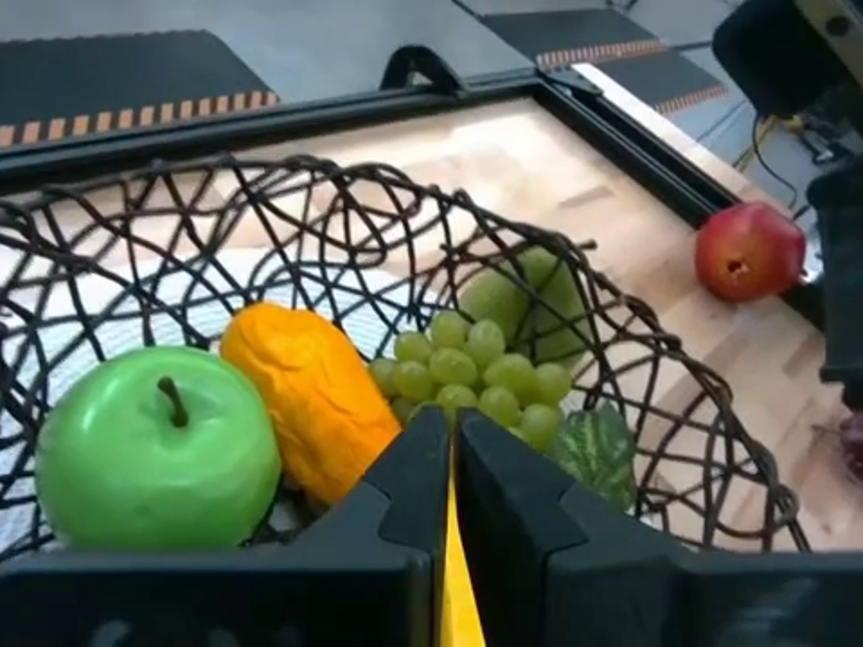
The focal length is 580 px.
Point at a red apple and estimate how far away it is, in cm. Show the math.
Position in the image: (750, 241)
Edges: (749, 203), (749, 299)
Size in pixels = 299 - 203 = 96 px
Real size ≈ 7.5 cm
Depth = focal length * real size / size in pixels = 580 * 7.5 / 96 = 45.3 cm
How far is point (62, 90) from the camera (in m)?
1.699
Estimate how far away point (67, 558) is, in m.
0.035
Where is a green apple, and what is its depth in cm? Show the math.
Position in the image: (155, 457)
Edges: (38, 448), (275, 448)
Size in pixels = 275 - 38 = 237 px
Real size ≈ 7.5 cm
Depth = focal length * real size / size in pixels = 580 * 7.5 / 237 = 18.4 cm
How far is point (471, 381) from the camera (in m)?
0.253
